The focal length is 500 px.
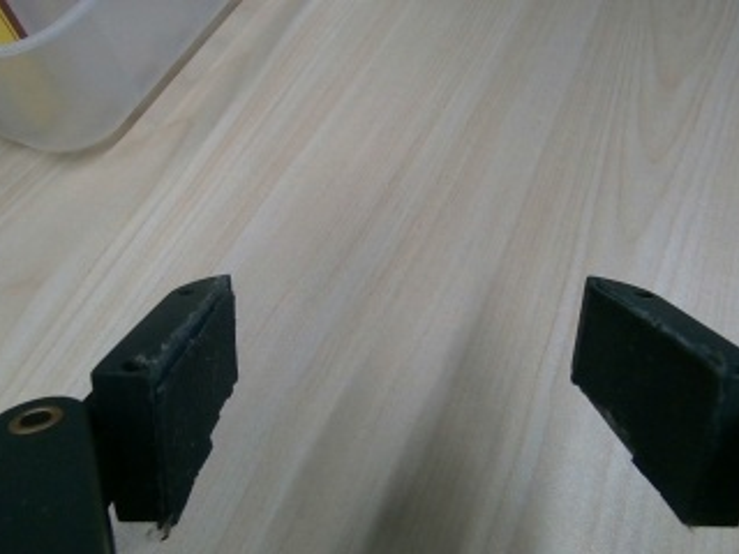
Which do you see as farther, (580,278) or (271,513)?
(580,278)

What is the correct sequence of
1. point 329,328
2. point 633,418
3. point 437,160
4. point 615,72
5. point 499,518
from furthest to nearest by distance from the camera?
point 615,72, point 437,160, point 329,328, point 499,518, point 633,418

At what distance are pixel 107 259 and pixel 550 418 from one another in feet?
0.482

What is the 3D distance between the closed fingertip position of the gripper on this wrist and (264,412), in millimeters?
55

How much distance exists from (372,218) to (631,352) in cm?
10.4

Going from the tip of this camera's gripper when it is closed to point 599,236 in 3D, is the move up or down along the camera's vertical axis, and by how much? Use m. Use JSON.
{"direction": "up", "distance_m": 0.021}

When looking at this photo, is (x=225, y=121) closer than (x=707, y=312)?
No

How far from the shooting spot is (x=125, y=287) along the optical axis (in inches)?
6.28

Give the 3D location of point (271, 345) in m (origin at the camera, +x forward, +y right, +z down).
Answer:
(0.150, -0.030, 0.020)

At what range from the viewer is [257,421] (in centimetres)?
13.9

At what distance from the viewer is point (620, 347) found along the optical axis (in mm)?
87

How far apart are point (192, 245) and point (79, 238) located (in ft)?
0.130

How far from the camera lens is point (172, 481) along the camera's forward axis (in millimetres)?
69

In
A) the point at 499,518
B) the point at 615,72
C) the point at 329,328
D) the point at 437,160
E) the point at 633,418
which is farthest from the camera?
the point at 615,72

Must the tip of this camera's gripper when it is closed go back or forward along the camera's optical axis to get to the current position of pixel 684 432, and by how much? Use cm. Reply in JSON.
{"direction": "back", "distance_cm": 4.0}

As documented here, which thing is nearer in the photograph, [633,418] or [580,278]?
[633,418]

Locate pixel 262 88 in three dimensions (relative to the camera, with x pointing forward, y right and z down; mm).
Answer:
(204, -44, -77)

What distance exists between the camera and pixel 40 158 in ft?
0.610

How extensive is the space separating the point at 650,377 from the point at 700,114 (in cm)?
16.5

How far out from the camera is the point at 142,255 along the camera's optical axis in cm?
16.5

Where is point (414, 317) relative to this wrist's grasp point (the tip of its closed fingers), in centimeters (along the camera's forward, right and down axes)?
(4.1, 0.6, 0.5)

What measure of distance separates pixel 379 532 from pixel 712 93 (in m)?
0.208

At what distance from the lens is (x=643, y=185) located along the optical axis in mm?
180

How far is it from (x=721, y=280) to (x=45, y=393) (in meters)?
0.210

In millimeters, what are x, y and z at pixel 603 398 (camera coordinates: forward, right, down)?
(92, 43, 22)

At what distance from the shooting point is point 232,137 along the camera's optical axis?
19.1 centimetres

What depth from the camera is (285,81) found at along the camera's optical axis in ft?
0.677
